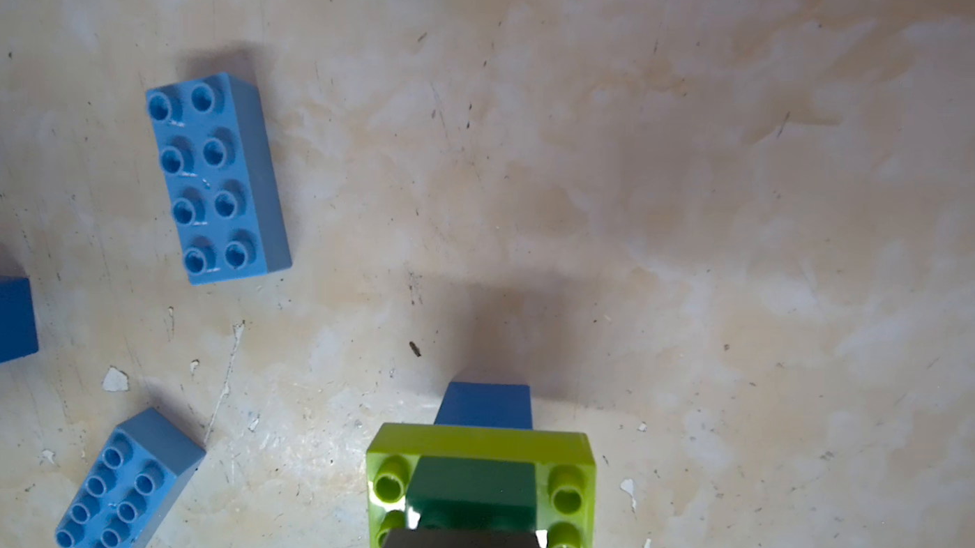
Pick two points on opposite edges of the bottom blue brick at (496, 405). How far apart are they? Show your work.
Actual size ≈ 3.3 cm
Opposite edges: (441, 403), (531, 407)
Size in pixels = √((531 - 441)² + (407 - 403)²) = 90 px
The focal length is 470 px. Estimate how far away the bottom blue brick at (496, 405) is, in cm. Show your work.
Depth = focal length · actual size / size in pixels = 470 · 3.3 / 90 = 17.2 cm
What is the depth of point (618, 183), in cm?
16.4
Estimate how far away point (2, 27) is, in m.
0.18
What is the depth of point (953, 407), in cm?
16.3
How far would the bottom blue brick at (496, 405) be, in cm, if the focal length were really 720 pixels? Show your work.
Depth = focal length · actual size / size in pixels = 720 · 3.3 / 90 = 26.4 cm
